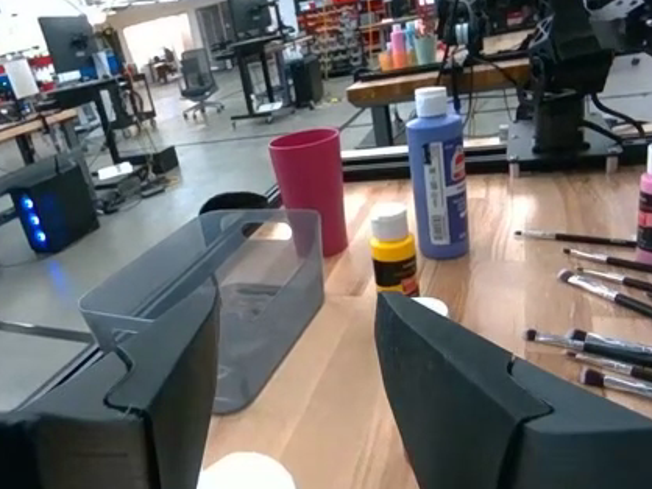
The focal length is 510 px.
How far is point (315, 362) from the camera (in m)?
0.39
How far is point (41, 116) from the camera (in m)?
3.34
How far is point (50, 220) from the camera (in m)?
3.43
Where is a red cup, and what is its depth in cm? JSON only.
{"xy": [306, 159], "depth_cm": 51.2}
